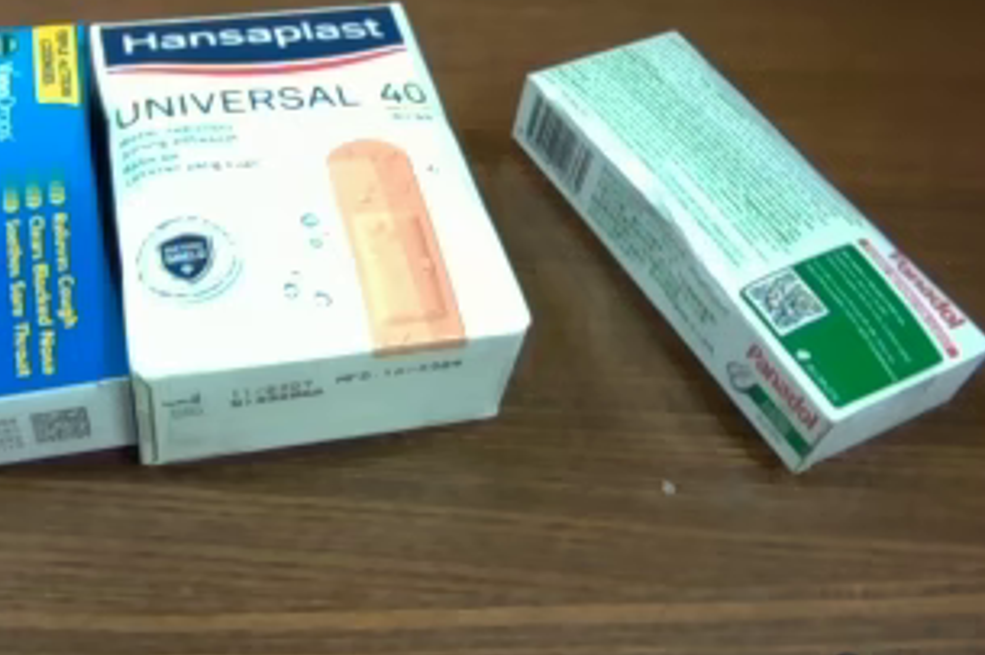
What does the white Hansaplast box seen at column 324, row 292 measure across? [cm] 7.6 cm
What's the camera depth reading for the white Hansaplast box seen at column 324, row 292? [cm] 21.0 cm
